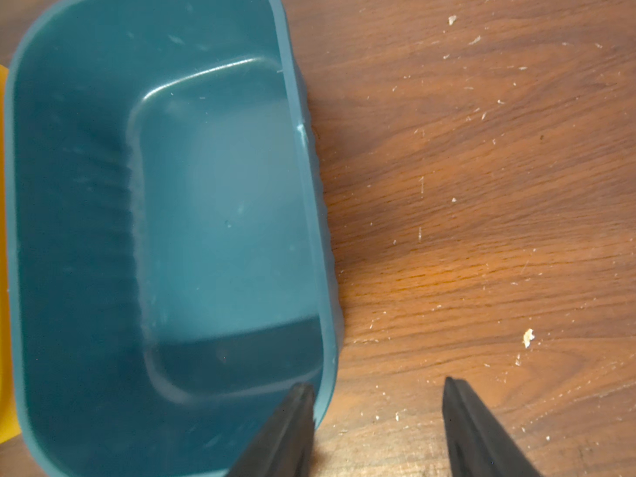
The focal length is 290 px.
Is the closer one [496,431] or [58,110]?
[496,431]

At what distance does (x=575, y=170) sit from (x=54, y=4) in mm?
324

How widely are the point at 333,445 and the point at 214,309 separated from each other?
0.376 feet

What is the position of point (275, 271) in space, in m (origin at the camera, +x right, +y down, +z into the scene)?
(-0.027, 0.021, 0.209)

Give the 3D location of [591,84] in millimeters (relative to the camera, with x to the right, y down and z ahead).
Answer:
(179, -95, 164)

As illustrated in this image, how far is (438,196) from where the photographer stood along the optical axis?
185 mm

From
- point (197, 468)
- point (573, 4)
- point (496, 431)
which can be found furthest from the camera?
point (573, 4)

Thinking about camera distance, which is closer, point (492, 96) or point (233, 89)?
point (492, 96)

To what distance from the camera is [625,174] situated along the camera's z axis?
154 millimetres

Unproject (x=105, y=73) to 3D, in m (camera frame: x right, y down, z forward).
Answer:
(-0.143, -0.106, 0.225)

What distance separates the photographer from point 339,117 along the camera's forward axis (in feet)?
0.683

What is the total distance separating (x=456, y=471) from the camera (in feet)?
0.260

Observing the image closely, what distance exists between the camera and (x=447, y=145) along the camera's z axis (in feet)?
0.610

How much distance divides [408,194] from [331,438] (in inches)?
6.10

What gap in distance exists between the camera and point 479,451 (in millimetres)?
61

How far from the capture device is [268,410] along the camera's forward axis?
0.186 metres

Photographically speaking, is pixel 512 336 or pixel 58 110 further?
pixel 58 110

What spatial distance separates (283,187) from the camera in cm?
21.2

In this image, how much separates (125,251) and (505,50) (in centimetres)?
29.3

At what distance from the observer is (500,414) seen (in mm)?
163

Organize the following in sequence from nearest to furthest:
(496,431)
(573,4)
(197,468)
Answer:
(496,431) < (197,468) < (573,4)

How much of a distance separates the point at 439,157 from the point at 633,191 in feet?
0.395

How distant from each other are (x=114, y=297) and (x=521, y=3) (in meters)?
0.331
